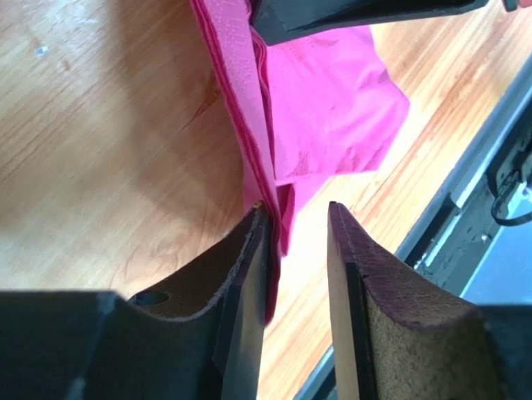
the pink napkin located at (318, 104) forward distance from tips along the tool axis (inches): 2.4
